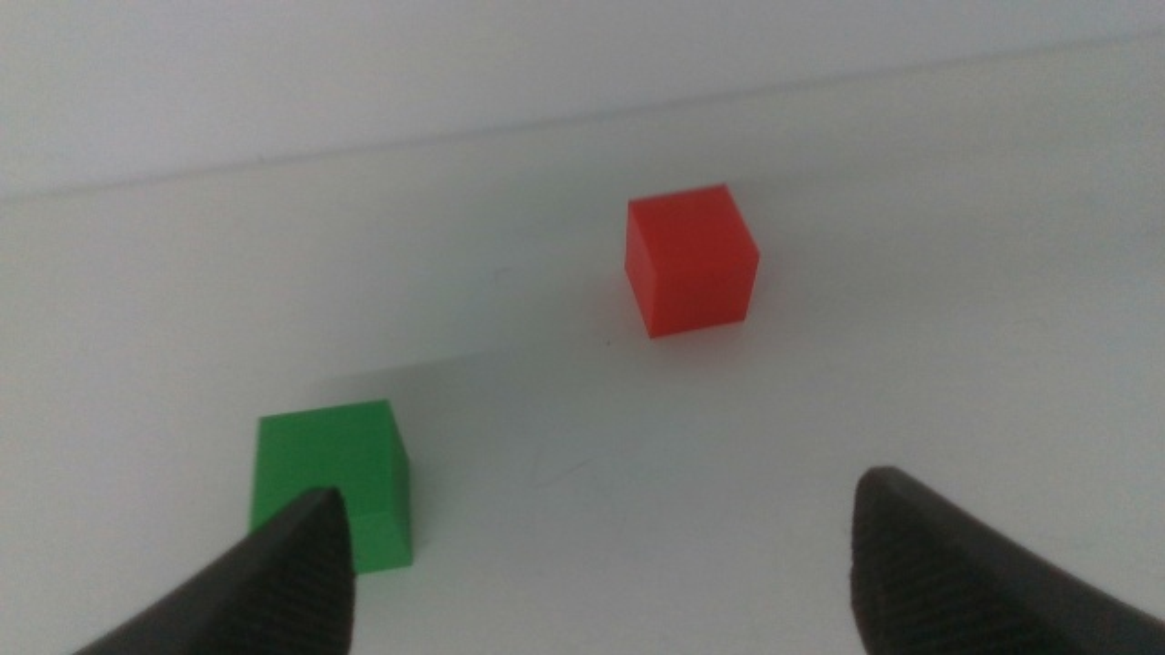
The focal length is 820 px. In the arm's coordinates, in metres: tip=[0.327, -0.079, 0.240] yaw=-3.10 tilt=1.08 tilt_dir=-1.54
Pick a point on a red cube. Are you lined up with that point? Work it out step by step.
Red cube: at (692, 261)
Spot straight below the gripper: below the picture
Error right in the picture ≈ 0.049 m
Error up in the picture ≈ 0.220 m
Picture right, in the arm's axes = (cos(yaw), sin(yaw)) = (cos(-3.10), sin(-3.10)) = (-0.999, -0.042)
Picture up, in the arm's axes = (-sin(yaw), cos(yaw)) = (0.042, -0.999)
Move = error right × picture right + error up × picture up = 0.049 × (-0.999, -0.042) + 0.220 × (0.042, -0.999) = (-0.040, -0.222) m
Target = tip + move = (0.327, -0.079) + (-0.040, -0.222) = (0.287, -0.301) m
Length of the move = √((-0.040)² + (-0.222)²) = 0.226 m
Lined up (within 0.02 m)? 0.226 ≥ 0.02, so no
